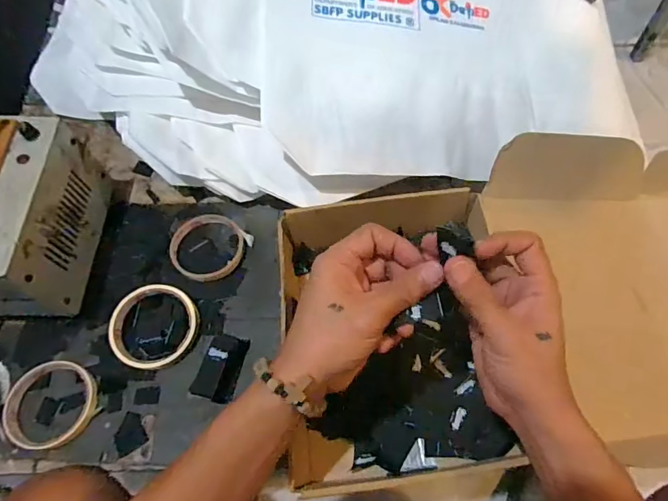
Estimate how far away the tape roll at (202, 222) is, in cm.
52.4
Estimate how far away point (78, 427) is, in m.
0.45
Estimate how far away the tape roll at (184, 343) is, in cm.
48.3
